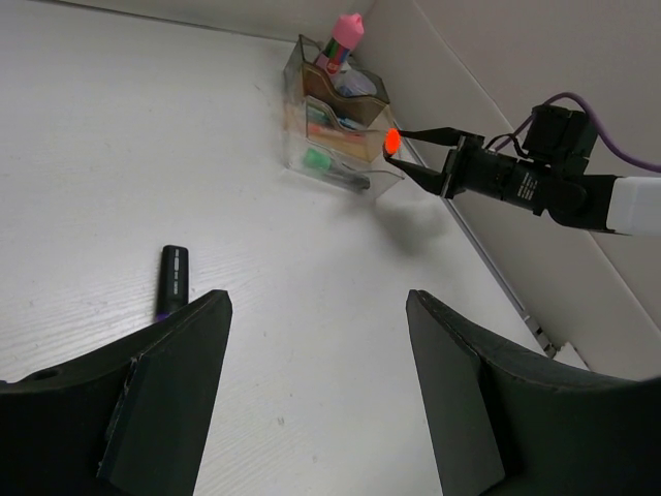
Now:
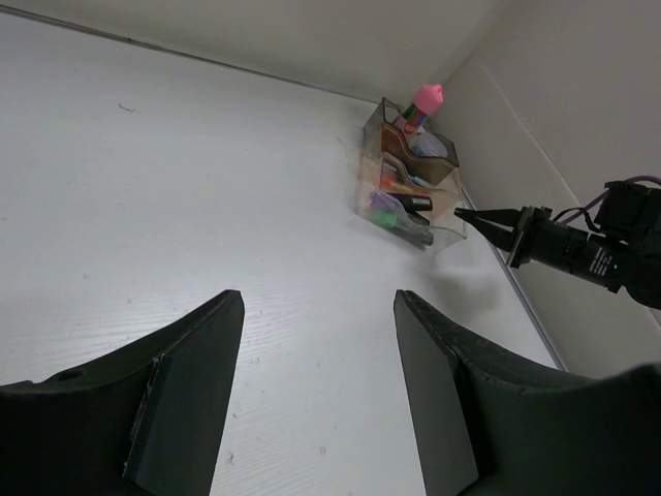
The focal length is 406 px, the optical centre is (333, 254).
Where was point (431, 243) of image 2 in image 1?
[368, 187]
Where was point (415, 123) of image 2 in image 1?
[338, 60]
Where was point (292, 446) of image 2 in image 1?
[248, 424]
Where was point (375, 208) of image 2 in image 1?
[306, 158]
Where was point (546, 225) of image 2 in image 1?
[478, 154]
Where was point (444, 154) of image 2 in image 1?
[373, 91]
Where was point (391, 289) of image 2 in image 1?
[334, 243]
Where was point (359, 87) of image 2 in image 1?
[274, 25]
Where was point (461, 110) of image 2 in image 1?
[386, 41]
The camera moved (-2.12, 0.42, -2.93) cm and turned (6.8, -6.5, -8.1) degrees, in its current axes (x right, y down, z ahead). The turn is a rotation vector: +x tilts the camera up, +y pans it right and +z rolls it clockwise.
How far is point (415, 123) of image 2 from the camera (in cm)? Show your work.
Same point in image 1: (338, 60)
Lens distortion: small
Without the rotation = (338, 60) rotated by (-6.8, 6.5, 8.1) degrees = (406, 120)
Shift in x = 406 - 415 = -9 px, too small to triangulate
Estimated depth ~ 66.4 cm
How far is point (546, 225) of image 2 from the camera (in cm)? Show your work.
Same point in image 1: (478, 154)
Lens distortion: small
Without the rotation = (478, 154) rotated by (-6.8, 6.5, 8.1) degrees = (539, 225)
Shift in x = 539 - 546 = -7 px, too small to triangulate
Estimated depth ~ 48.8 cm
